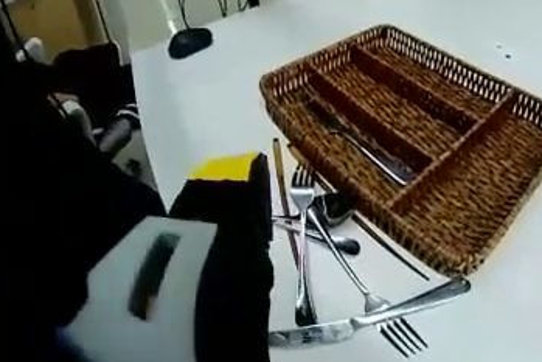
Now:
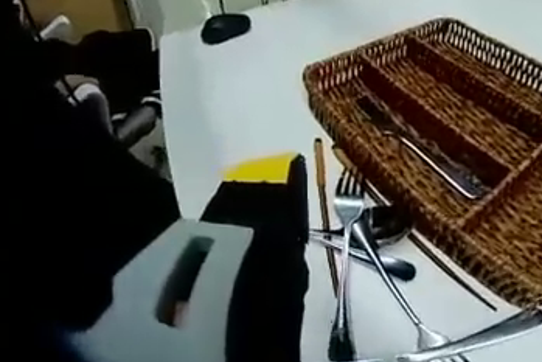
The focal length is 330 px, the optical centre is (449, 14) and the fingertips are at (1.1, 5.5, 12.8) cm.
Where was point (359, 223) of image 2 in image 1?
[312, 208]
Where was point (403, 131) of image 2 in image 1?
[346, 129]
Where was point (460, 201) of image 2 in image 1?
[395, 187]
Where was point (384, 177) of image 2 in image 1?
[329, 169]
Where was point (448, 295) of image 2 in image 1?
[388, 267]
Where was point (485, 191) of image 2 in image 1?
[413, 178]
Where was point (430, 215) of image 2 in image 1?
[367, 199]
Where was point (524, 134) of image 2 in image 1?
[452, 128]
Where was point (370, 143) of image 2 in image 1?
[319, 141]
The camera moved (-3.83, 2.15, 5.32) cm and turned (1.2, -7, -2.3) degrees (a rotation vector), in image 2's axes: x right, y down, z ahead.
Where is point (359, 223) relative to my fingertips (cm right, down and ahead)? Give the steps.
In image 1: (312, 208)
Lens distortion: too large to triangulate
Estimated depth ≈ 23.8 cm
Right of the camera ≈ -7.9 cm
Down from the camera ≈ 18.2 cm
Offset = (right, down, depth) − fingertips = (-7.9, 18.2, 23.8) − (1.1, 5.5, 12.8) = (-9.0, 12.7, 11.0) cm
Between the fingers? no
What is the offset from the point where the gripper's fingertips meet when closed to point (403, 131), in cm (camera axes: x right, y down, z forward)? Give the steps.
In image 1: (346, 129)
Lens distortion: too large to triangulate
Estimated depth ≈ 35.5 cm
Right of the camera ≈ -5.2 cm
Down from the camera ≈ 13.2 cm
Offset = (right, down, depth) − fingertips = (-5.2, 13.2, 35.5) − (1.1, 5.5, 12.8) = (-6.3, 7.7, 22.7) cm
Between the fingers? no
